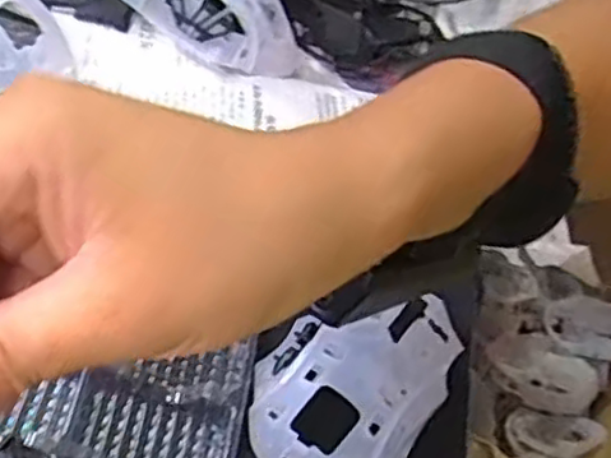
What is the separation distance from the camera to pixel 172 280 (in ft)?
0.54

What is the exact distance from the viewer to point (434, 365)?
0.35 m

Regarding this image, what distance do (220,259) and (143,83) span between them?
0.874 feet

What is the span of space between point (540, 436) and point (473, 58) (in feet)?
2.73

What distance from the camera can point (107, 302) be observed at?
0.530 feet

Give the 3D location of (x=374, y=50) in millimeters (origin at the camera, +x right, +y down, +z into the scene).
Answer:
(35, -103, 497)

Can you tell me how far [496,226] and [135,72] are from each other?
0.724 ft

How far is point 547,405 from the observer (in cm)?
103.4

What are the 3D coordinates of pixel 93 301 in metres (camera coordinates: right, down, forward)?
(-0.044, 0.015, 0.162)

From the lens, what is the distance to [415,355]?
35.1 cm

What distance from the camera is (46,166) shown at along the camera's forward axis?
0.16 m

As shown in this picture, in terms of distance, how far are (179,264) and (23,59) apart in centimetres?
25.2

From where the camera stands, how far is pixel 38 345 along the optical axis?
0.16 meters

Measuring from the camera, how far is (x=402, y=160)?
20.6cm

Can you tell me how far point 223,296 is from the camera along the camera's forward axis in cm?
17.1

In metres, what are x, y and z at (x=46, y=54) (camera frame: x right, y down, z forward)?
(-0.127, -0.086, 0.381)
